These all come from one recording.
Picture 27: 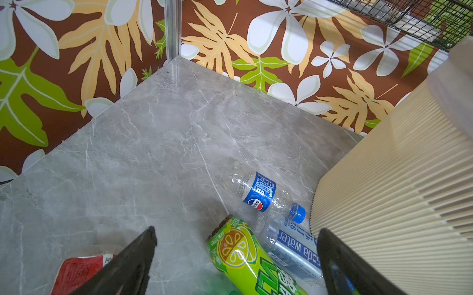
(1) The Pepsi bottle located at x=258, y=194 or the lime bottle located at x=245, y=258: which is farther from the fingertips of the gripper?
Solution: The Pepsi bottle.
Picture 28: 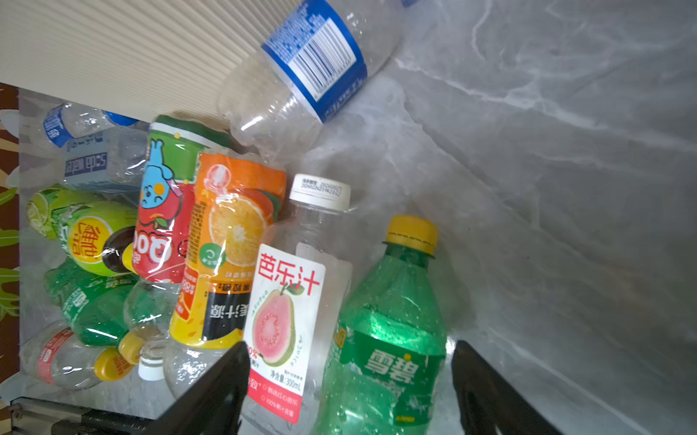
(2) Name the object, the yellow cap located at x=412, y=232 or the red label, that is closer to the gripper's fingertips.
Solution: The yellow cap.
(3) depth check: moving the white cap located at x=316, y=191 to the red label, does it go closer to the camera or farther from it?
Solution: Farther.
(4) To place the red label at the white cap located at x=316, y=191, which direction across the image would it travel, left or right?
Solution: Right.
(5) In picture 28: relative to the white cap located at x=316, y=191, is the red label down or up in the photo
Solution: Down.
